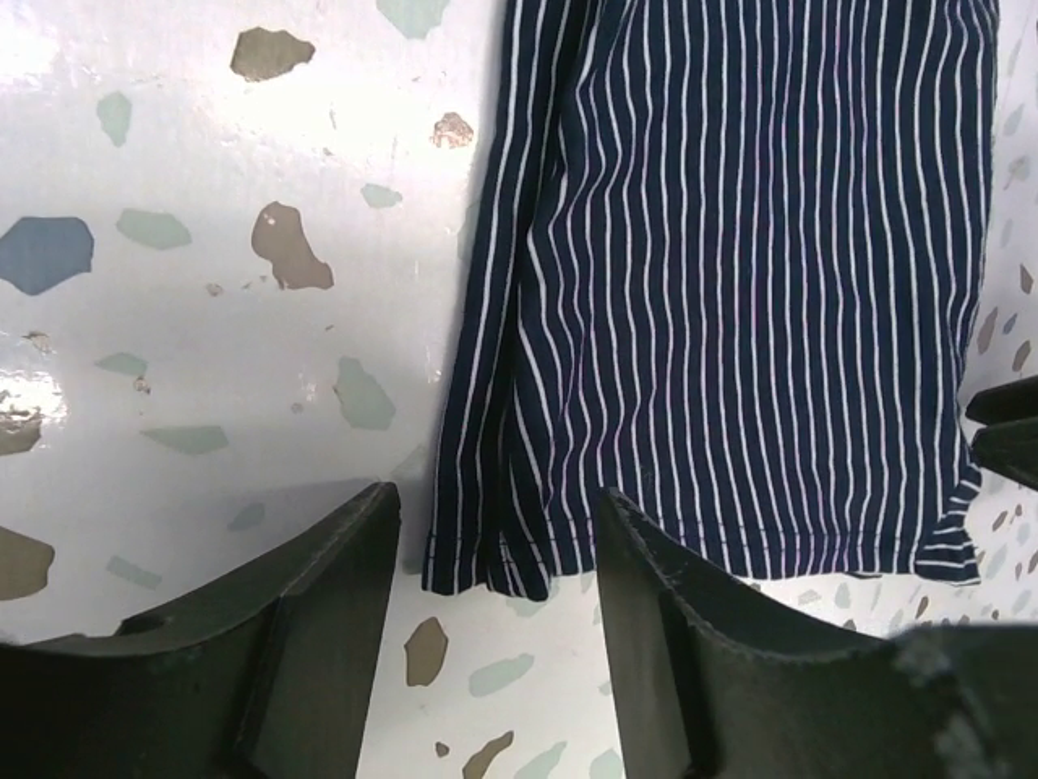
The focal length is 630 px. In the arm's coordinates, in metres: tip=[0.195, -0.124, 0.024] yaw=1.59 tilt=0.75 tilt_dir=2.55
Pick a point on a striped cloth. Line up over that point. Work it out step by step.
Striped cloth: pixel (730, 250)
Going straight down, the gripper lands at: (472, 480)
Gap right in the picture ≈ 0.079 m
Gap up in the picture ≈ 0.055 m
Picture right, in the arm's axes = (cos(yaw), sin(yaw)) = (cos(1.59), sin(1.59)) = (-0.019, 1.000)
Picture up, in the arm's axes = (-sin(yaw), cos(yaw)) = (-1.000, -0.019)
Move = gap right * picture right + gap up * picture up = 0.079 * (-0.019, 1.000) + 0.055 * (-1.000, -0.019) = (-0.057, 0.078) m
New position = tip + move = (0.195, -0.124) + (-0.057, 0.078) = (0.138, -0.046) m
Length of the move = sqrt((-0.057)^2 + 0.078^2) = 0.097 m
Lined up already (within 0.02 m)? 0.097 >= 0.02, so no
